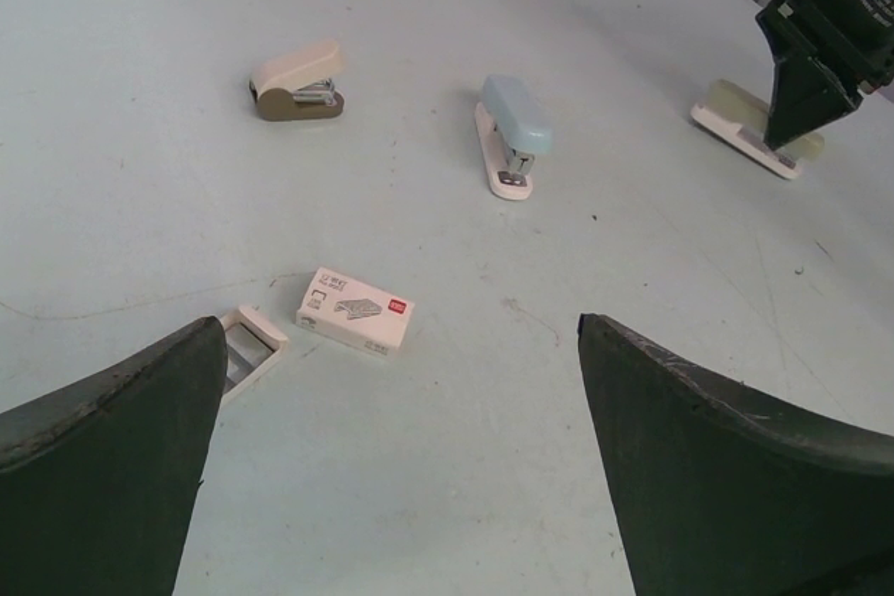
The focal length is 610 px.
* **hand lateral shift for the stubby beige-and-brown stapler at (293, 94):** Left 77 mm
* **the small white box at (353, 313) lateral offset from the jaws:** Left 26 mm
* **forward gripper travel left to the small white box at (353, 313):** 93 mm
